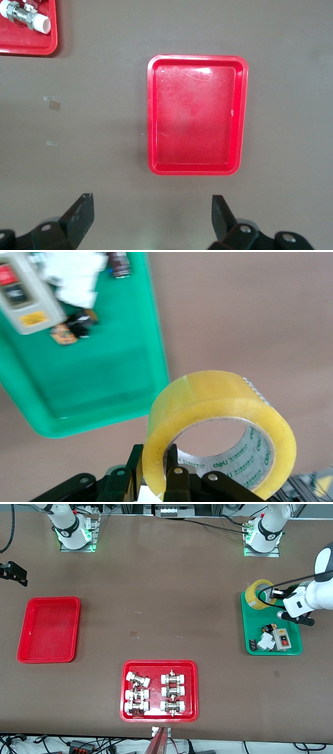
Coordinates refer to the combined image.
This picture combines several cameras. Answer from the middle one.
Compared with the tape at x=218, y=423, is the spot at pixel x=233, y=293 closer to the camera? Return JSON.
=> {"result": true}
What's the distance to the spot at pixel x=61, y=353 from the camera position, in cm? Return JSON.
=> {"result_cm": 34.8}
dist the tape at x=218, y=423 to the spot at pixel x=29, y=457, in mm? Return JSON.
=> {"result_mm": 446}
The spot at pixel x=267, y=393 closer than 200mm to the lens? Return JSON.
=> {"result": false}
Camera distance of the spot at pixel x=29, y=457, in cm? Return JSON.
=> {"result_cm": 44.0}
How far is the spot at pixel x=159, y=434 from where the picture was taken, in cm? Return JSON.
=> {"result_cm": 13.6}
